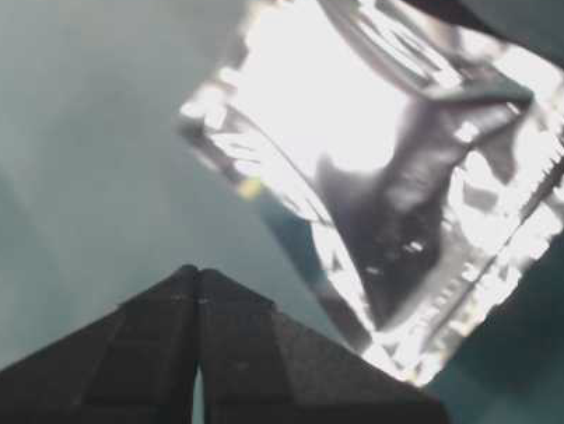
| bag position in the image | (398, 150) |
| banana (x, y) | not found |
